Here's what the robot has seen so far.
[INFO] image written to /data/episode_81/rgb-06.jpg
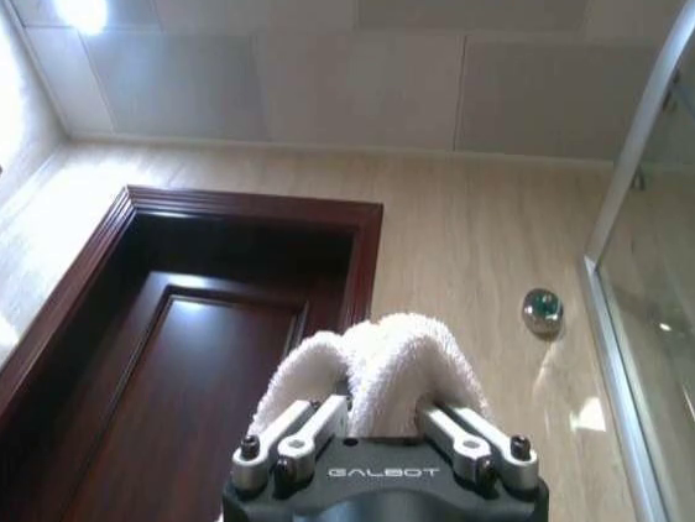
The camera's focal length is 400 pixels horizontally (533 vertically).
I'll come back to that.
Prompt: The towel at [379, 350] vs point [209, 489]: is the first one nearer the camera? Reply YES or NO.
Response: YES.

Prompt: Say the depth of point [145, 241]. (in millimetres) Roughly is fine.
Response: 1250

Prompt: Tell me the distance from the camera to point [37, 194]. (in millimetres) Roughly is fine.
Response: 1334

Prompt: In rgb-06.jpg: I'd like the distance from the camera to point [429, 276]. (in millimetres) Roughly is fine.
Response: 1019

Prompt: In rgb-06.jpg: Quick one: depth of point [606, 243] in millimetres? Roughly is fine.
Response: 911

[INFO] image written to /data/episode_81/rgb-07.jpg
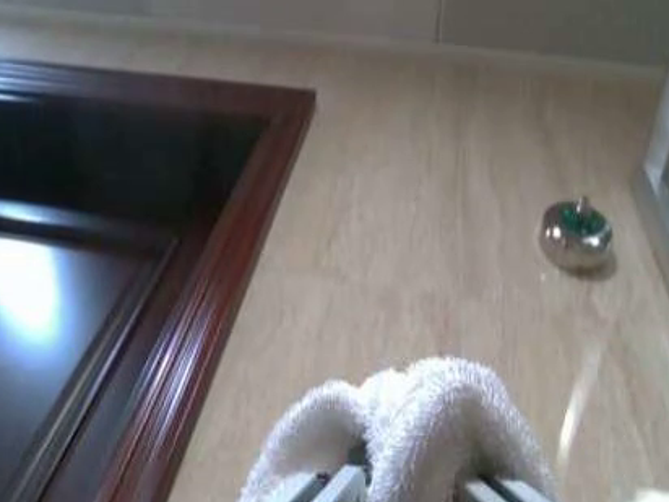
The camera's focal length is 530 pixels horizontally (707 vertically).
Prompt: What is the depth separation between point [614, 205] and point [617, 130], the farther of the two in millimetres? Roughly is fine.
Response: 147

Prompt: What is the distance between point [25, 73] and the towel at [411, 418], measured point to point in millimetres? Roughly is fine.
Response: 1019

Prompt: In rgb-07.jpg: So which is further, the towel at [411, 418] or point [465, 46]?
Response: point [465, 46]

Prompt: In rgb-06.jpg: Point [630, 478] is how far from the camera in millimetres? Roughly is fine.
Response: 714

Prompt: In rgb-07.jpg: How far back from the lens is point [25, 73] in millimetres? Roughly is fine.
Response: 973

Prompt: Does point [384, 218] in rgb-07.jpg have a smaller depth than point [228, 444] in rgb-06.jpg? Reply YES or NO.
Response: YES.

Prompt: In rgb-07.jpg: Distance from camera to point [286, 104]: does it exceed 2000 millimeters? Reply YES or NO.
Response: NO.

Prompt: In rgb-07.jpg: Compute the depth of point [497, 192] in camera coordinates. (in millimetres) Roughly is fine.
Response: 760

